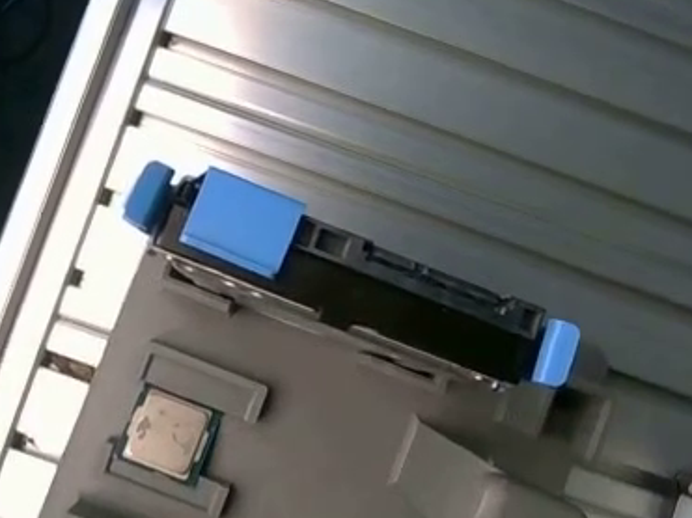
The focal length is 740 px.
Check whether the width of the processor chip at 166,433 is under 0.02m.
Answer:
No
Quick one: depth of the processor chip at 166,433?
Answer:
0.322m
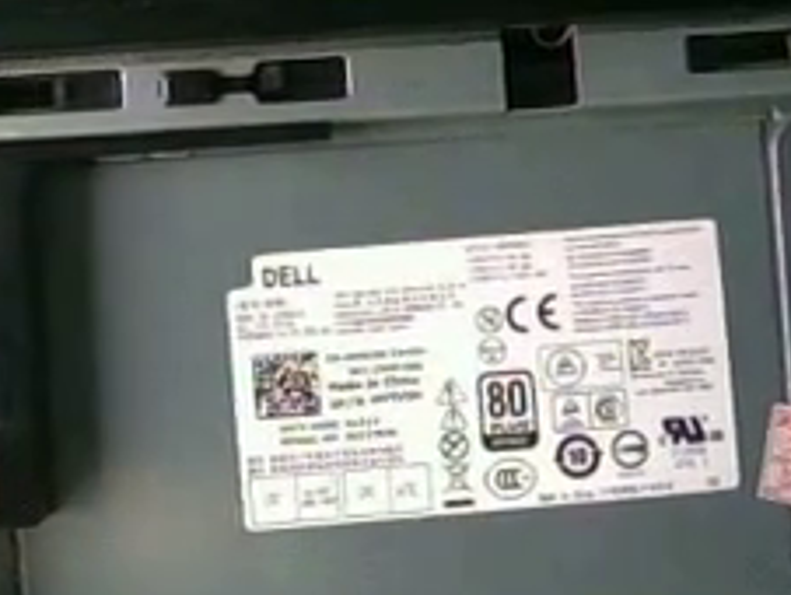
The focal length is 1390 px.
Check whether the width of the white label at 516,369 is under 0.06m.
Answer:
Yes
Quick one: depth of the white label at 516,369?
Answer:
0.216m
